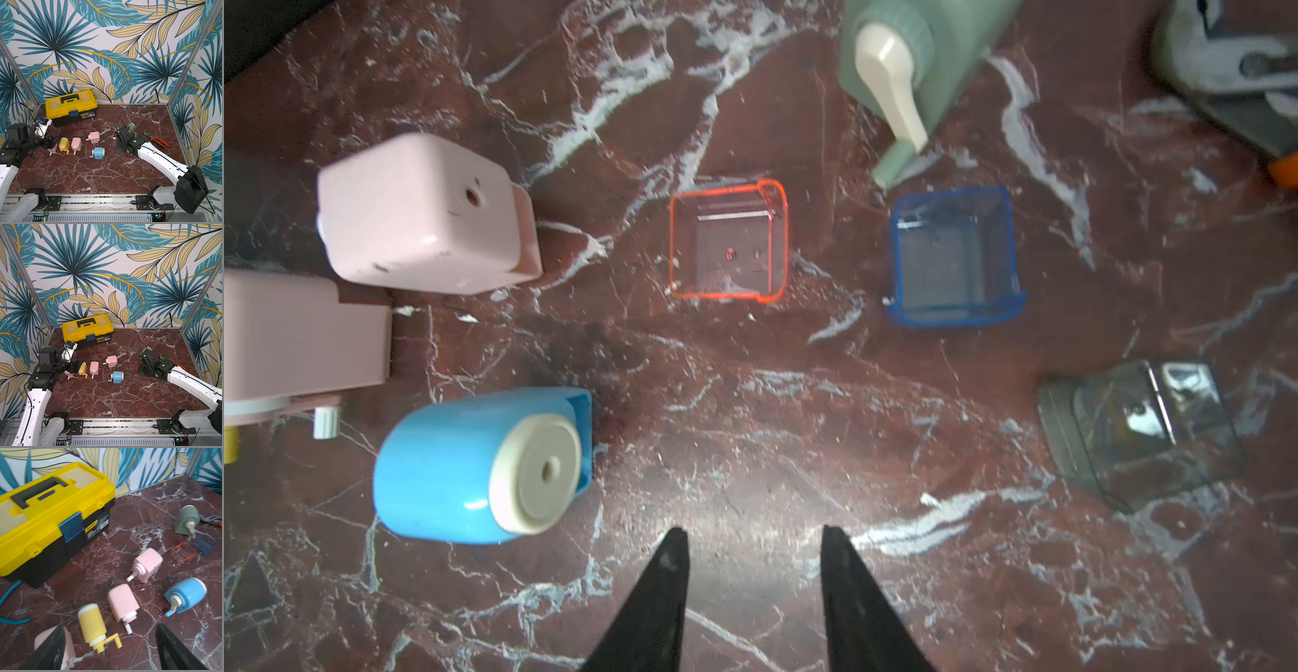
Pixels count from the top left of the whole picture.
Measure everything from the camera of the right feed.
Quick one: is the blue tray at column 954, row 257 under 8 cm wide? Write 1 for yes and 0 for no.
1
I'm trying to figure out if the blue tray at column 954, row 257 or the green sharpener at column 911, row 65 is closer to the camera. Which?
The green sharpener
